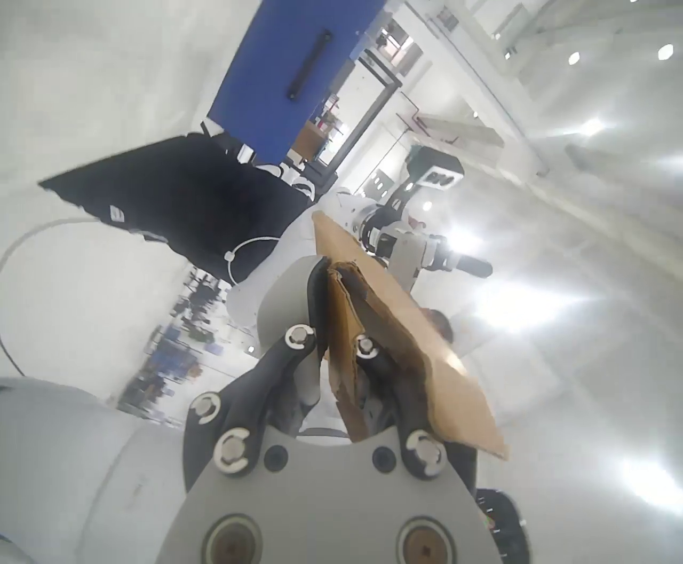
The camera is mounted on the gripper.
Which of the two, point (343, 173) or the cardboard @ (373, 331), is further from the camera? point (343, 173)
how far is it the cardboard @ (373, 331) to point (560, 311)
In m, please. approximately 5.56 meters
What's the camera depth reading for point (286, 312) in m? approximately 0.11 meters
Tell me the distance from the camera to point (557, 522). In m, please. approximately 2.84 meters
Now determine: point (560, 311) or point (158, 220), which is farther from the camera? point (560, 311)
